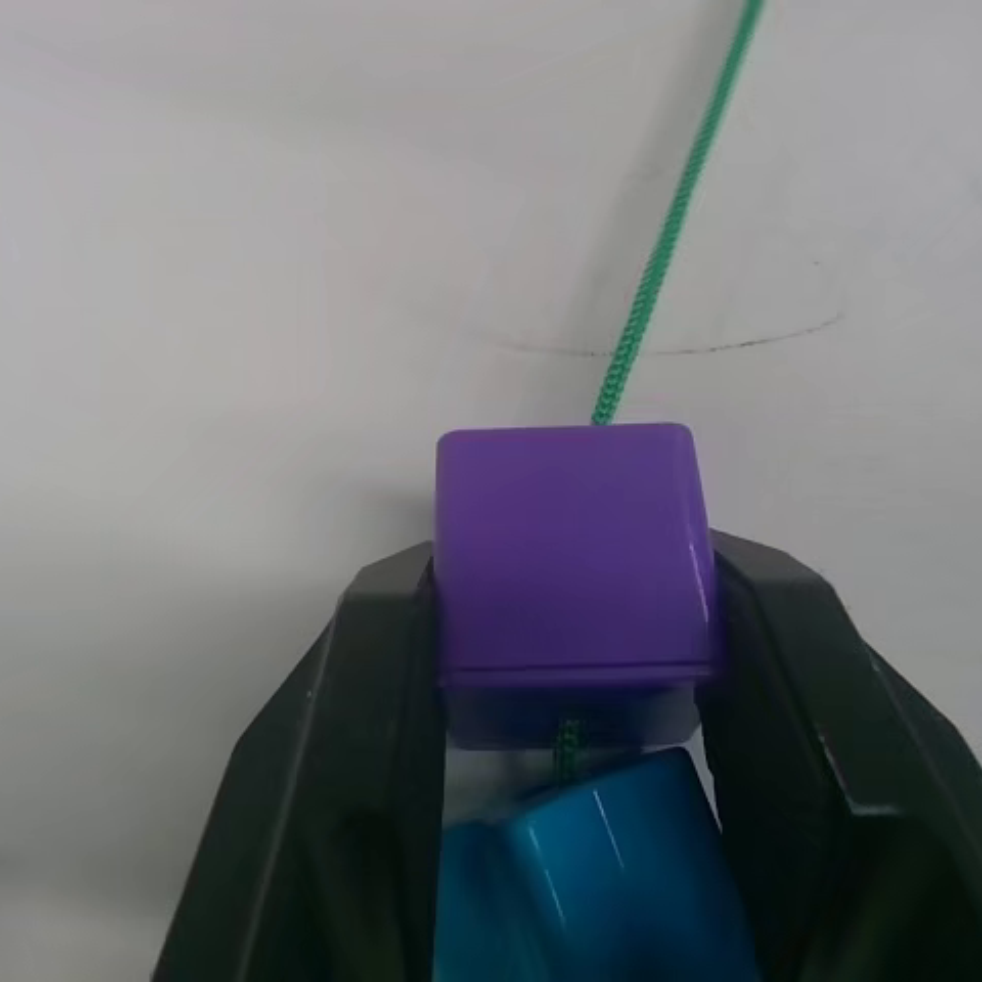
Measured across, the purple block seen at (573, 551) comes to 1.0 inches.
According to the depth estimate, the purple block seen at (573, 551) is 3.2 inches from the camera.
